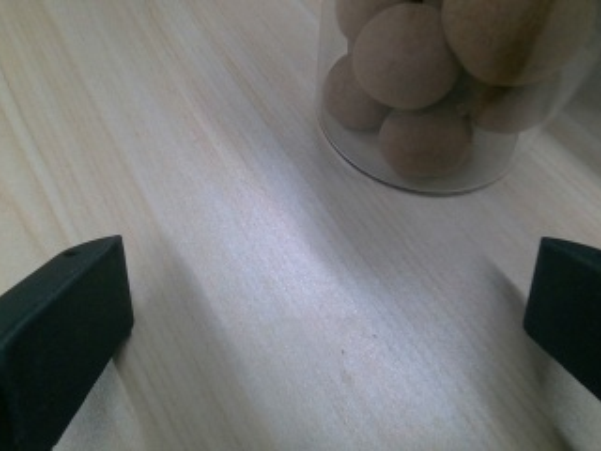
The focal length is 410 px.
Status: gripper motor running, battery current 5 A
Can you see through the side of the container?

Yes, it's see-through.

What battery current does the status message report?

The reported battery current is 5 A.

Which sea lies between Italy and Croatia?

The Adriatic Sea lies between Italy and Croatia.

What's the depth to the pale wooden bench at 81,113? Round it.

14cm

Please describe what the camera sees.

A clear container holding several round brown balls stands on a pale wood-grain surface near the top of the view. Two dark gripper fingers reach in from the left and right edges, with nothing between them but the bare surface.

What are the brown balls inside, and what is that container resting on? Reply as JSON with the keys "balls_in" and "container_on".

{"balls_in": "clear container", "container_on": "pale wooden surface"}

